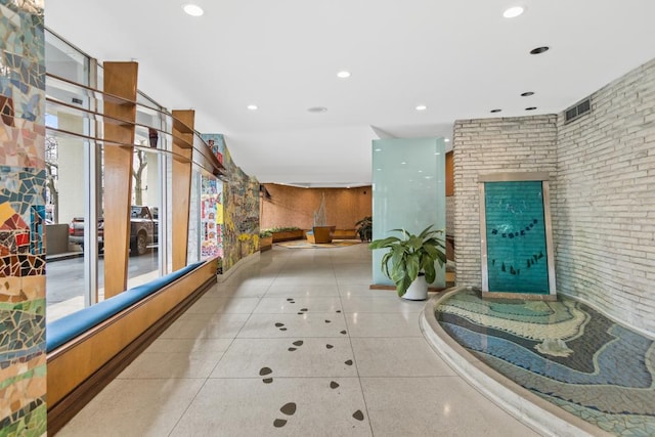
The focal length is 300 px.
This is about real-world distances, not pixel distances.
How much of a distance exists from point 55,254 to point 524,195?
7.27 meters

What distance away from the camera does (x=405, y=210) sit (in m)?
5.93

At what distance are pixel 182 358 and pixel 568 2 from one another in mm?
4638

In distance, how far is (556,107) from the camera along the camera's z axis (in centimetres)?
490

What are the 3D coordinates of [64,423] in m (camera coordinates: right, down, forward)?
(-1.80, 1.40, 2.09)

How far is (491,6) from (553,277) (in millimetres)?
4293

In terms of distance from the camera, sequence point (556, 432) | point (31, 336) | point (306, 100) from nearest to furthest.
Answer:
point (31, 336) → point (556, 432) → point (306, 100)

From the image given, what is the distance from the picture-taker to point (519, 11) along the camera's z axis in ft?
8.35

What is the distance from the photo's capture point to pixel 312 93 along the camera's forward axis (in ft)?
14.0

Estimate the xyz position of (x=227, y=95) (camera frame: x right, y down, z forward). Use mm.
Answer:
(-1412, -1737, 4309)

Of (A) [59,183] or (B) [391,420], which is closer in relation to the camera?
(B) [391,420]

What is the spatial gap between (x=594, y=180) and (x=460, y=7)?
352cm

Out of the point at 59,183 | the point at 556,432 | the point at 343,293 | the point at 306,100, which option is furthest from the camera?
the point at 343,293

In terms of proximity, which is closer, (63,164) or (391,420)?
(391,420)

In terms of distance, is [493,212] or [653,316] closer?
[653,316]

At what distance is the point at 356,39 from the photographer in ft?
9.62

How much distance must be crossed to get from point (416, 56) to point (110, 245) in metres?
3.89

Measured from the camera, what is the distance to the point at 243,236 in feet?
28.1

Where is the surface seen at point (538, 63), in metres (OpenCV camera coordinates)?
(2.40, -1.75, 3.46)

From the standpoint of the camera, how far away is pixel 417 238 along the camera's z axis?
501cm

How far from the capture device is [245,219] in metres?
8.81

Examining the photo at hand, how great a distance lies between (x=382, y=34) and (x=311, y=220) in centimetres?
1519

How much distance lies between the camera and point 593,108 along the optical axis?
4.35m
